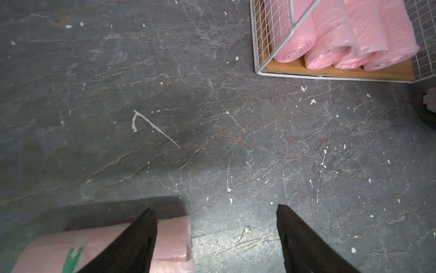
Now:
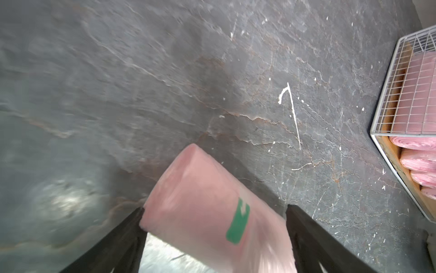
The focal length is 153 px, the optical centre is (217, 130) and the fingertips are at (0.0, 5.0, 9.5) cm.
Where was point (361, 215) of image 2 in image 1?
[294, 146]
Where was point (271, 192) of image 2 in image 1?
[168, 199]
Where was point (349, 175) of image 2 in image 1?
[254, 126]
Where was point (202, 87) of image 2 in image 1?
[61, 175]
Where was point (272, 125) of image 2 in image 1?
[138, 152]
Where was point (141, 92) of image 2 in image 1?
[23, 212]
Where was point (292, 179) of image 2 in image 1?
[186, 175]
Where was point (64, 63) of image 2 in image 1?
out of view
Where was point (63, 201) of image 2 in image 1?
out of view
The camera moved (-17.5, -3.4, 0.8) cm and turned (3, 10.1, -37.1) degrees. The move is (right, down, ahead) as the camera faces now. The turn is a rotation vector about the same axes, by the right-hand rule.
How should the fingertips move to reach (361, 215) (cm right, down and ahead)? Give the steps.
In image 1: (294, 146)
Lens distortion: small
Corrected for the turn = (294, 146) rotated by (-3, -10.1, 37.1) degrees = (239, 186)
Shift in x = 239 - 361 = -122 px
Pixels from centre = 239 - 217 = 22 px
Depth = (focal length * move right - pixels from centre * move ahead) / shift = (153 * (-17.5) - 22 * 0.8) / (-122) = (-2677.5 - 17.6) / (-122) = -2695.1 / (-122) = 22.1 cm
Right of the camera: about 20.9 cm
Down from the camera: about 11.5 cm
Offset = (right, down, depth) - fingertips = (20.9, 11.5, 22.1) - (0.0, 5.0, 9.5) = (20.9, 6.5, 12.6) cm
Is that point where the fingertips would close? no
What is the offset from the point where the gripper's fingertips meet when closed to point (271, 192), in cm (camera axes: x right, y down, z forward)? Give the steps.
In image 1: (168, 199)
Lens distortion: small
Corrected for the turn = (168, 199) rotated by (-3, -10.1, 37.1) degrees = (97, 157)
Shift in x = 97 - 271 = -174 px
Pixels from centre = 97 - 217 = -120 px
Depth = (focal length * move right - pixels from centre * move ahead) / shift = (153 * (-17.5) - (-120) * 0.8) / (-174) = (-2677.5 - (-96)) / (-174) = -2581.5 / (-174) = 14.8 cm
Right of the camera: about 5.2 cm
Down from the camera: about 5.6 cm
Offset = (right, down, depth) - fingertips = (5.2, 5.6, 14.8) - (0.0, 5.0, 9.5) = (5.2, 0.6, 5.3) cm
Is that point where the fingertips would close? no
